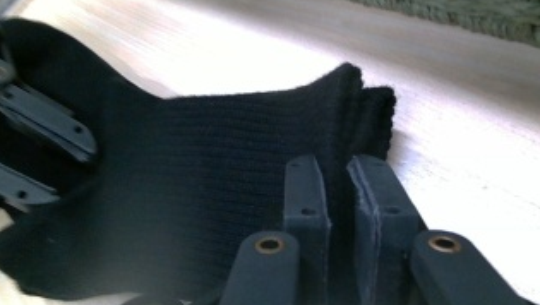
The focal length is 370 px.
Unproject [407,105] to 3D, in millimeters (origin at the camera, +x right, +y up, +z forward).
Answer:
(46, 16, 122)

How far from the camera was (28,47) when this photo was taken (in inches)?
6.72

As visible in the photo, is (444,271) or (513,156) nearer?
(444,271)

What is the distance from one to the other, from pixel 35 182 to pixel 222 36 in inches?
3.84

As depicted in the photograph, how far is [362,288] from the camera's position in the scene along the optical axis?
0.259 ft

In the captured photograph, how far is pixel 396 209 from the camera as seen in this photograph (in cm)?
7.3

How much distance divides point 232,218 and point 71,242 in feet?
0.183

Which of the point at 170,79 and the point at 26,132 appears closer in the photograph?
the point at 26,132

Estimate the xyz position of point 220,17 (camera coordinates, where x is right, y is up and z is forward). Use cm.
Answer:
(-2.4, 6.5, 18.4)

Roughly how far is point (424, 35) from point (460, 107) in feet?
0.109

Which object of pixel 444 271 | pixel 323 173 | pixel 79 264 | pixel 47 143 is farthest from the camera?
pixel 47 143

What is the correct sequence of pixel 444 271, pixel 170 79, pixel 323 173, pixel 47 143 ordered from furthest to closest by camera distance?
1. pixel 170 79
2. pixel 47 143
3. pixel 323 173
4. pixel 444 271

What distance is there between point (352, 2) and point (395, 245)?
4.55 inches

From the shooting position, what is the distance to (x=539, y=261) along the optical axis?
0.297ft

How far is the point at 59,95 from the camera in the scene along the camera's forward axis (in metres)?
0.168

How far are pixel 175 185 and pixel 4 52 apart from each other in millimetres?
94

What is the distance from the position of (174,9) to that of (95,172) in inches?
3.95

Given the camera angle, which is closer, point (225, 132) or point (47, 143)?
point (225, 132)

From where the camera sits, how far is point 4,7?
281 mm

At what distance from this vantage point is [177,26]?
195 mm

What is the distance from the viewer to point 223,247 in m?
0.104

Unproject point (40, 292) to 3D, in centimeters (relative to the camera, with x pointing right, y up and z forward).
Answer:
(-7.5, -4.6, 12.7)

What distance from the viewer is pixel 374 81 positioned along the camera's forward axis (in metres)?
0.134
